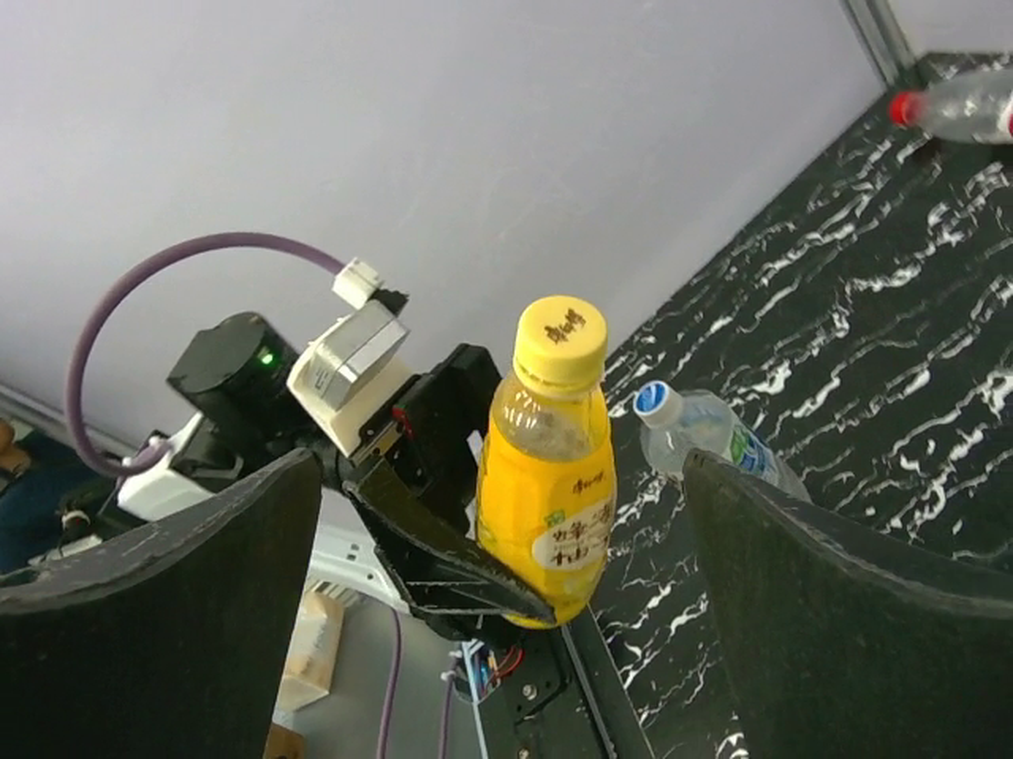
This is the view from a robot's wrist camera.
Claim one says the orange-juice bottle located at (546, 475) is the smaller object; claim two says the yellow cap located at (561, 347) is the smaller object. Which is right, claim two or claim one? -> Claim two.
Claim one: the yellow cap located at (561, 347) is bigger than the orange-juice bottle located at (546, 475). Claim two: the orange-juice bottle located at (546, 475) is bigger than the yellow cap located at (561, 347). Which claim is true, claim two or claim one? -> Claim two.
